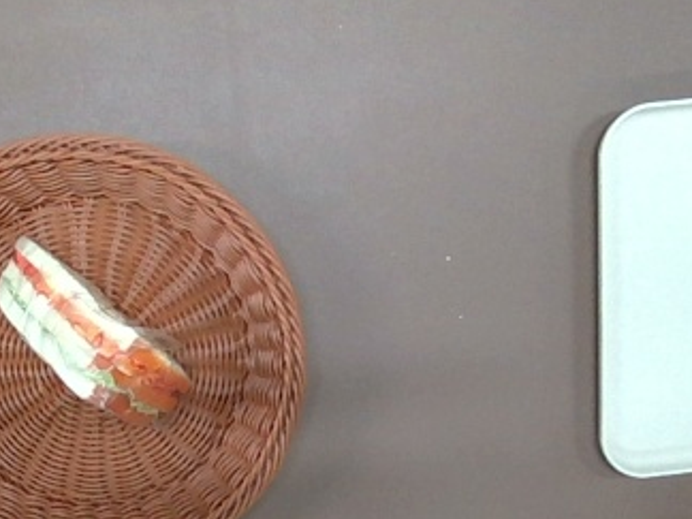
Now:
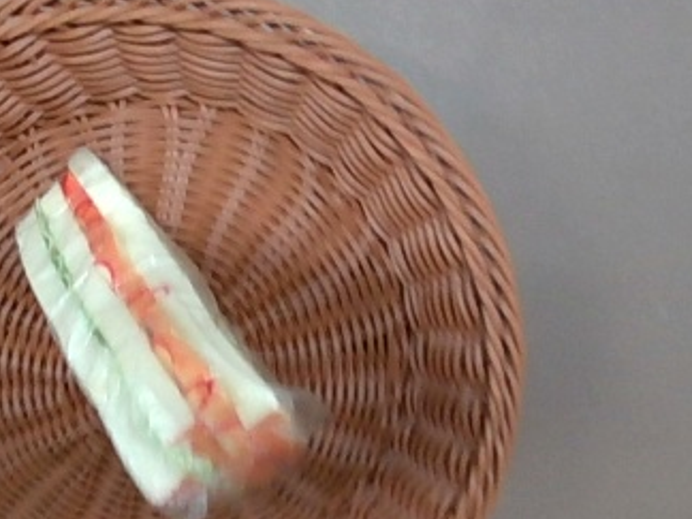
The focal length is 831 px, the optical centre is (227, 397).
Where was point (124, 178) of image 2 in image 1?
[49, 248]
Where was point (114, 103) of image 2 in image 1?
[34, 208]
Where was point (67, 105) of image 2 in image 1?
[8, 215]
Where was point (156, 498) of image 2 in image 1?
[86, 397]
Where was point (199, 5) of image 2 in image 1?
[64, 145]
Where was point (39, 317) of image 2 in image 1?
[17, 339]
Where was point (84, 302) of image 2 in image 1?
[34, 315]
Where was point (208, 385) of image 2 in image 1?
[100, 335]
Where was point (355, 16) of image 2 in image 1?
[160, 128]
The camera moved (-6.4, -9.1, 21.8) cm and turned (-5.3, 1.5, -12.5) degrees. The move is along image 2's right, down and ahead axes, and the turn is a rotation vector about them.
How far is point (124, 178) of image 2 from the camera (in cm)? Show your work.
In image 1: (49, 248)
Lens distortion: small
With the camera's turn undone = (49, 248) rotated by (5.3, -1.5, 12.5) degrees = (68, 128)
Disparity in x = 68 − 124 = -56 px
Pixels from centre = 68 − 227 = -159 px
Depth = (focal length × move right − pixels from centre × move ahead) / disparity = (831 × (-6.4) − (-159) × 21.8) / (-56) = (-5318.4 − (-3466.2)) / (-56) = -1852.2 / (-56) = 33.1 cm
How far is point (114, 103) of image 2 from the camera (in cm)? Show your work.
In image 1: (34, 208)
Lens distortion: small
With the camera's turn undone = (34, 208) rotated by (5.3, -1.5, 12.5) degrees = (61, 83)
Disparity in x = 61 − 114 = -53 px
Pixels from centre = 61 − 227 = -166 px
Depth = (focal length × move right − pixels from centre × move ahead) / disparity = (831 × (-6.4) − (-166) × 21.8) / (-53) = (-5318.4 − (-3618.8)) / (-53) = -1699.6 / (-53) = 32.1 cm
